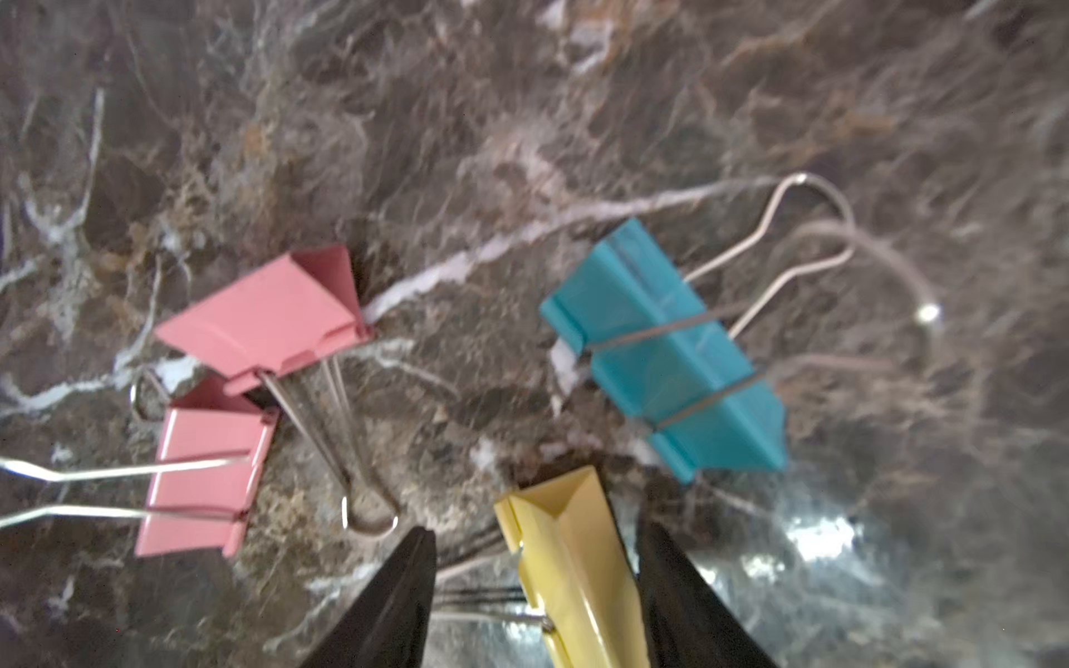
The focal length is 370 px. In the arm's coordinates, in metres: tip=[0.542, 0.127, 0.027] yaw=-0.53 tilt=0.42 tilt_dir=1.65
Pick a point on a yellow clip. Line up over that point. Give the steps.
Yellow clip: at (573, 566)
Going straight down, the gripper lands at: (532, 548)
Offset right in the image ≈ 0.011 m
Offset up in the image ≈ 0.003 m
Image right, in the arm's axes = (cos(yaw), sin(yaw)) = (cos(-0.53), sin(-0.53)) = (0.863, -0.506)
Image up, in the arm's axes = (-sin(yaw), cos(yaw)) = (0.506, 0.863)
Move = offset right × image right + offset up × image up = 0.011 × (0.863, -0.506) + 0.003 × (0.506, 0.863) = (0.011, -0.003) m
Target = tip + move = (0.542, 0.127) + (0.011, -0.003) = (0.553, 0.124) m
Distance to move = √(0.011² + (-0.003)²) = 0.011 m
Lined up before moving (within 0.02 m)? 0.011 < 0.02, so yes
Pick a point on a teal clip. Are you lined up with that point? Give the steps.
Teal clip: at (664, 347)
Going straight down, the gripper lands at: (532, 548)
Offset right in the image ≈ 0.028 m
Offset up in the image ≈ 0.051 m
Image right, in the arm's axes = (cos(yaw), sin(yaw)) = (cos(-0.53), sin(-0.53)) = (0.863, -0.506)
Image up, in the arm's axes = (-sin(yaw), cos(yaw)) = (0.506, 0.863)
Move = offset right × image right + offset up × image up = 0.028 × (0.863, -0.506) + 0.051 × (0.506, 0.863) = (0.050, 0.030) m
Target = tip + move = (0.542, 0.127) + (0.050, 0.030) = (0.592, 0.157) m
Distance to move = √(0.050² + 0.030²) = 0.058 m
Lined up (within 0.02 m)? 0.058 ≥ 0.02, so no
